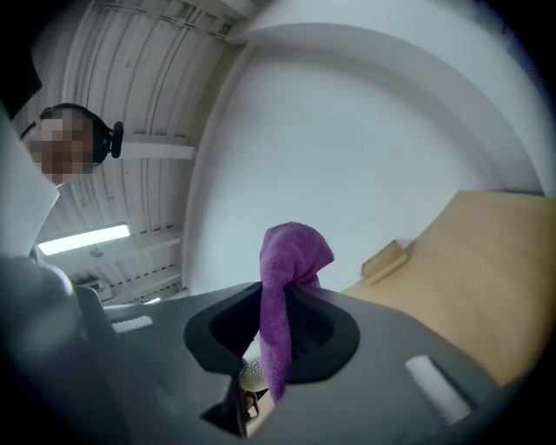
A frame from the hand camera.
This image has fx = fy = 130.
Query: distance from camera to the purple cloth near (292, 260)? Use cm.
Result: 10.0 cm
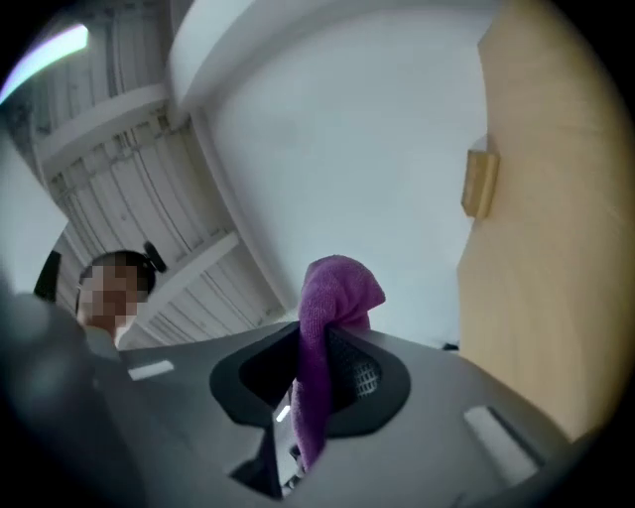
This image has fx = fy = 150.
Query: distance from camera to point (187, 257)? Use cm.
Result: 121.4 cm
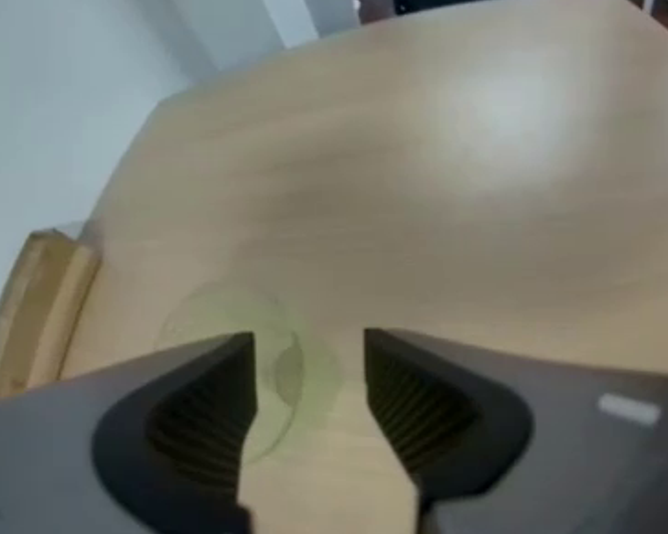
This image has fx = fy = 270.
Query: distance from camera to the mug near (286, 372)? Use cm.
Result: 18.9 cm
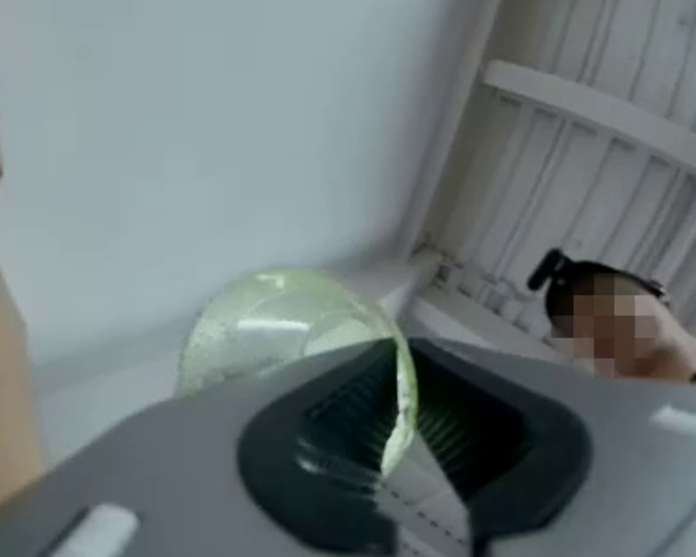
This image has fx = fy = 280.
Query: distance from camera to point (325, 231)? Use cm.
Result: 116.4 cm
